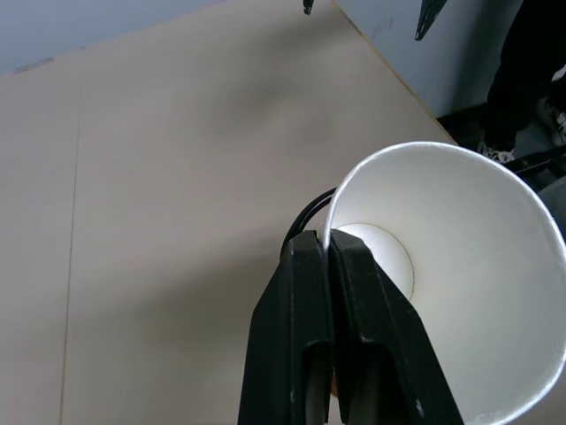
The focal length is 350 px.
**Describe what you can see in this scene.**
Your dark gripper jaws are closed around the edge of a white cup, above a plain beige tabletop. Part of a dark, curved cable-like object shows behind the cup. Beyond the table's edge, someone's dark trouser leg and shoes are visible at the upper right.

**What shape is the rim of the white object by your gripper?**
Round, like a circle

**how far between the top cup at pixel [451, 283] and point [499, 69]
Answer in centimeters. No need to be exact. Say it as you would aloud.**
one hundred eight centimetres

